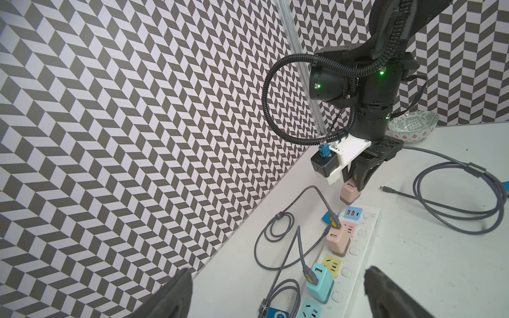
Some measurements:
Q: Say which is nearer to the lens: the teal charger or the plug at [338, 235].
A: the teal charger
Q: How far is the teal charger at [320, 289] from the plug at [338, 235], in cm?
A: 9.3 centimetres
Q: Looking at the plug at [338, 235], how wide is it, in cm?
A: 4.7 centimetres
